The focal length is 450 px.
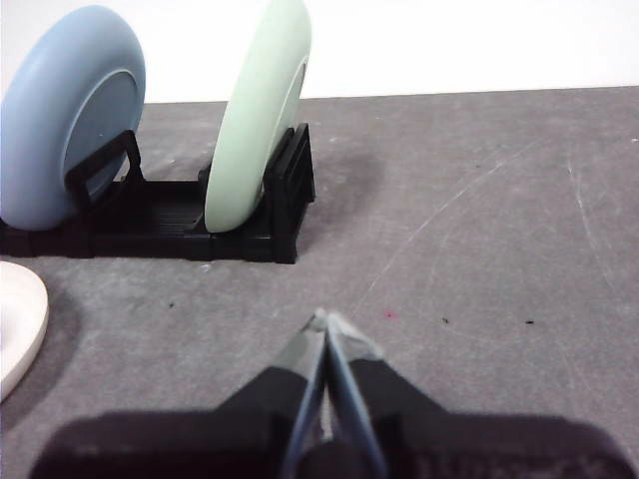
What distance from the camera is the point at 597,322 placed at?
292mm

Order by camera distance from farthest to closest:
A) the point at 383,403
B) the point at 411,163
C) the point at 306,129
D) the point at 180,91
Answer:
the point at 180,91 > the point at 411,163 > the point at 306,129 > the point at 383,403

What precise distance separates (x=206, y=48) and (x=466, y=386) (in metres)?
0.70

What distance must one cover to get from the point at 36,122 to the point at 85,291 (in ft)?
0.43

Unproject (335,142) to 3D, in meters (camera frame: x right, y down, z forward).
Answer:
(0.011, -0.127, 0.591)

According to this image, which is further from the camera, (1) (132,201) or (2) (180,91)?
(2) (180,91)

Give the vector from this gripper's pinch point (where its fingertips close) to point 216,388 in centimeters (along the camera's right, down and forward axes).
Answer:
(-6.7, 6.4, 13.7)

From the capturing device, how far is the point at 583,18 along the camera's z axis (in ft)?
2.15

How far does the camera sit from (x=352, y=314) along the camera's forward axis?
316 millimetres

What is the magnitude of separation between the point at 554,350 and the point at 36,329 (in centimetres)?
32.4

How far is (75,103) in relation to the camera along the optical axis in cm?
32.9

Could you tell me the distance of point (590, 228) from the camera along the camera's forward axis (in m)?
0.38

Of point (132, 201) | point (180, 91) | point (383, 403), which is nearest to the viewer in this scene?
point (383, 403)

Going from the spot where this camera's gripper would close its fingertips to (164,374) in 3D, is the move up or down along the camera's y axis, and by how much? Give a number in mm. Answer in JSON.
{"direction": "down", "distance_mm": 59}

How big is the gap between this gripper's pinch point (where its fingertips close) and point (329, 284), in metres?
0.21

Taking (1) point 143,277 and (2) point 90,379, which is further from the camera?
(1) point 143,277

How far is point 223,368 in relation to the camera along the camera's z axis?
0.28m

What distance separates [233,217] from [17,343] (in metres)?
0.16

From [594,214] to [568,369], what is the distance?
0.19m

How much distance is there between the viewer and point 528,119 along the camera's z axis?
603 millimetres

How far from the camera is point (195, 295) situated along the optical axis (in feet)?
1.13

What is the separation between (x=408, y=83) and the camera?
741 mm

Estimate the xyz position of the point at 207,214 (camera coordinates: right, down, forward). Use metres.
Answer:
(-0.088, -0.018, 0.329)

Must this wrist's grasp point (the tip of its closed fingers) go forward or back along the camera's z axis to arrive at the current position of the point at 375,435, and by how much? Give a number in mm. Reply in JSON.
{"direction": "back", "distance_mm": 63}

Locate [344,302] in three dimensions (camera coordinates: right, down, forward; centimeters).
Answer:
(1.3, 4.7, 32.7)

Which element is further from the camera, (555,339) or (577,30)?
(577,30)

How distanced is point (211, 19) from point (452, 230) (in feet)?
1.84
